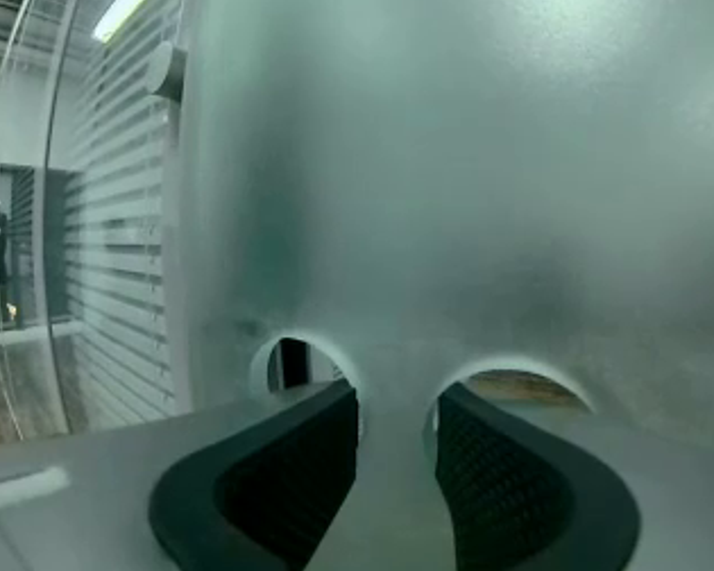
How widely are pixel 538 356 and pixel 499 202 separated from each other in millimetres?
50

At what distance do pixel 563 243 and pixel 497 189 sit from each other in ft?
0.088

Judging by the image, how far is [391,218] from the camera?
109 mm

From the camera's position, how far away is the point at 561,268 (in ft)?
0.303

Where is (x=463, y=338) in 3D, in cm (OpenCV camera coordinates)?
(3.4, 1.8, 10.7)

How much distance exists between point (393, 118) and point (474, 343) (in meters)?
0.078

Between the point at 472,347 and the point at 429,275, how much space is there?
0.089 ft

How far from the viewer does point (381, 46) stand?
102 mm

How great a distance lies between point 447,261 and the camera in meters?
0.104

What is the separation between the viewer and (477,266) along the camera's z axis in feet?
0.330

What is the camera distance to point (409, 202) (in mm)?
106

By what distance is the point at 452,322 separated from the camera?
0.107 meters

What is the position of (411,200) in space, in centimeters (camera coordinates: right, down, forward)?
(1.7, -2.7, 10.5)

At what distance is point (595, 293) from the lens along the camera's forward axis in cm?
9.3

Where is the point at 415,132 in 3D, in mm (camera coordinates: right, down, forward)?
(18, -49, 101)

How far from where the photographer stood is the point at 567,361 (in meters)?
0.095
